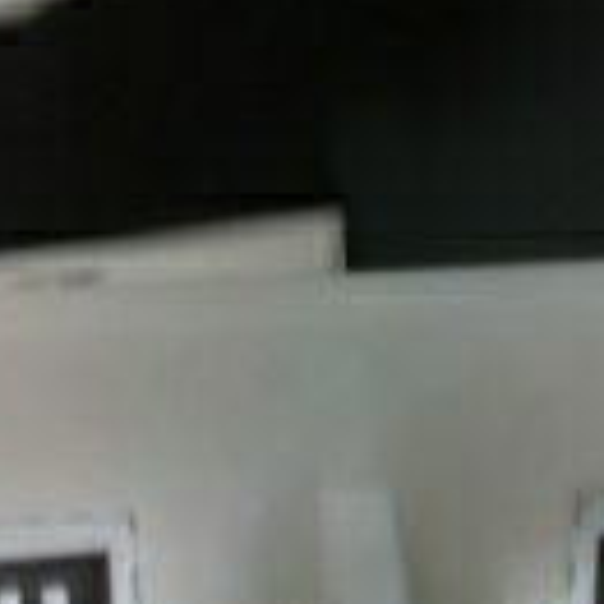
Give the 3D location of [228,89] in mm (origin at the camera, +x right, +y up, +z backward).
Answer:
(-18, 29, -179)

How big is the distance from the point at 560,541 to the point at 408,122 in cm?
10.1

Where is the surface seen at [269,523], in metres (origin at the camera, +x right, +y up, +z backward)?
(-0.004, -0.014, -0.083)

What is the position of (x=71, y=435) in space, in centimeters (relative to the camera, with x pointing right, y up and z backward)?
(-2.6, -0.8, -8.2)

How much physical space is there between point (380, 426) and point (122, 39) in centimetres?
12.0

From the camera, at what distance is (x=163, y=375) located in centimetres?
8.1

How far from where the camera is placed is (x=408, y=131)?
0.176 metres

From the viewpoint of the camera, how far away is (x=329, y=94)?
17.7cm

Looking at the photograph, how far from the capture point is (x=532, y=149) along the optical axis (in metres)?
0.173

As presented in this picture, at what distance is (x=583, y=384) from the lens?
0.267 feet

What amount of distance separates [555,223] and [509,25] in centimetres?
2.9

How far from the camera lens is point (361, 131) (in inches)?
6.97

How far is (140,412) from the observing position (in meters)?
0.082

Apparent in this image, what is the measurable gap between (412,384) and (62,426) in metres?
0.039

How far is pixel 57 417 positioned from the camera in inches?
3.22

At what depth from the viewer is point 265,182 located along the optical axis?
18.1 centimetres

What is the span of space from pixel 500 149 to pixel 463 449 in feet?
0.331

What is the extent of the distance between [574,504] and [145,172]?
0.128 meters

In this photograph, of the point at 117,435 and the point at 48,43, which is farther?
the point at 48,43

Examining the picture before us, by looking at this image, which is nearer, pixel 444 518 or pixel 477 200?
pixel 444 518

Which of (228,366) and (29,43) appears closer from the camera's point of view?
(228,366)
